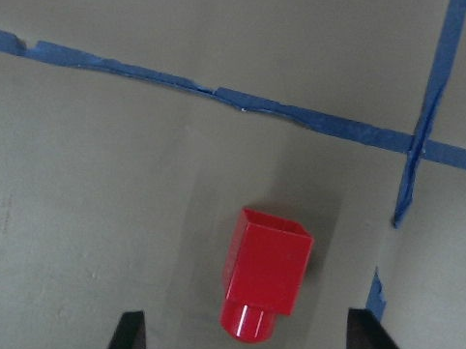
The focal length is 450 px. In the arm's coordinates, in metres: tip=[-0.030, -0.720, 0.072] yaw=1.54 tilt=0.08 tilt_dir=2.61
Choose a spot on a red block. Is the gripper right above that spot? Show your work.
Red block: at (271, 247)
Where the gripper would land: (235, 295)
Offset right in the picture ≈ 0.016 m
Offset up in the picture ≈ 0.022 m
Picture right, in the arm's axes = (cos(yaw), sin(yaw)) = (cos(1.54), sin(1.54)) = (0.031, 1.000)
Picture up, in the arm's axes = (-sin(yaw), cos(yaw)) = (-1.000, 0.031)
Move = offset right * picture right + offset up * picture up = 0.016 * (0.031, 1.000) + 0.022 * (-1.000, 0.031) = (-0.022, 0.017) m
New position = tip + move = (-0.030, -0.720) + (-0.022, 0.017) = (-0.052, -0.703) m
Distance to move = sqrt((-0.022)^2 + 0.017^2) = 0.028 m
Lined up (within 0.02 m)? 0.028 >= 0.02, so no
